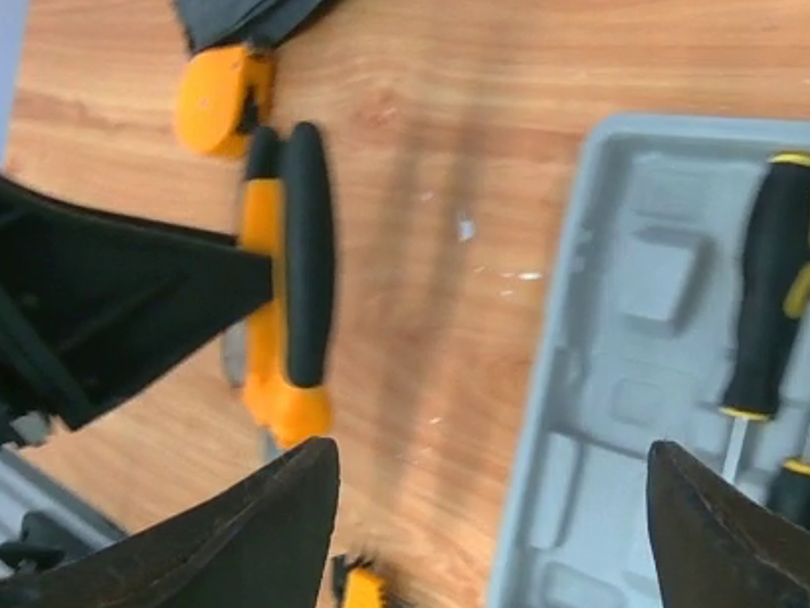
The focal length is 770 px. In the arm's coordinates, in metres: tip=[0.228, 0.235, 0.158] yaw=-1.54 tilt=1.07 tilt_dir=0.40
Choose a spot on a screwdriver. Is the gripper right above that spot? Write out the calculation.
Screwdriver: at (791, 216)
Spot straight below the gripper: (718, 449)
Offset right in the picture ≈ 0.030 m
Offset up in the picture ≈ 0.071 m
Picture right, in the arm's axes = (cos(yaw), sin(yaw)) = (cos(-1.54), sin(-1.54)) = (0.031, -1.000)
Picture up, in the arm's axes = (-sin(yaw), cos(yaw)) = (1.000, 0.031)
Move = offset right × picture right + offset up × picture up = 0.030 × (0.031, -1.000) + 0.071 × (1.000, 0.031) = (0.072, -0.028) m
New position = tip + move = (0.228, 0.235) + (0.072, -0.028) = (0.300, 0.207) m
Length of the move = √(0.072² + (-0.028)²) = 0.077 m
Lined up (within 0.02 m)? 0.077 ≥ 0.02, so no
